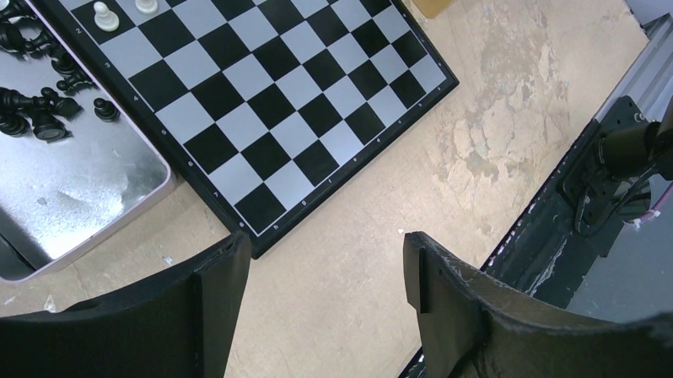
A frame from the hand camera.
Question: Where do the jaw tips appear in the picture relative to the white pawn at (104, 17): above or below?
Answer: below

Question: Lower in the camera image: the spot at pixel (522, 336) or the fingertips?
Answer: the spot at pixel (522, 336)

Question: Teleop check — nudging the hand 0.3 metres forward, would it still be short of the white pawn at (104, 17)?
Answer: no

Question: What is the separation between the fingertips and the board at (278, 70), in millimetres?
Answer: ~221 millimetres

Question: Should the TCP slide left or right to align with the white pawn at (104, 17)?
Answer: left

